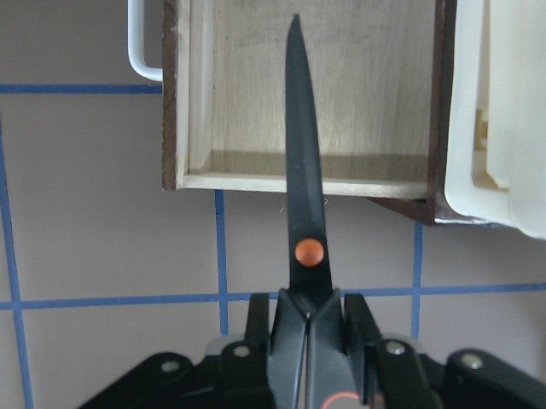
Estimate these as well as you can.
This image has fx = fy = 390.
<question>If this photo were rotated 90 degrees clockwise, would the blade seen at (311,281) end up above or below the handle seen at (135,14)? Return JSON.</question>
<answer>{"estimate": "below"}</answer>
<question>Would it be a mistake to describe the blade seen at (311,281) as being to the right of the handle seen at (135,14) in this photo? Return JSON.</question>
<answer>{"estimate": "no"}</answer>
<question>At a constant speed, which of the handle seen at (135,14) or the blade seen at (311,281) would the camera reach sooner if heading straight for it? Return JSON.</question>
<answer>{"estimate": "the blade"}</answer>
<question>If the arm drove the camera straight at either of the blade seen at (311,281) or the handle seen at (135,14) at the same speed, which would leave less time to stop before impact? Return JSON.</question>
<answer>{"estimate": "the blade"}</answer>
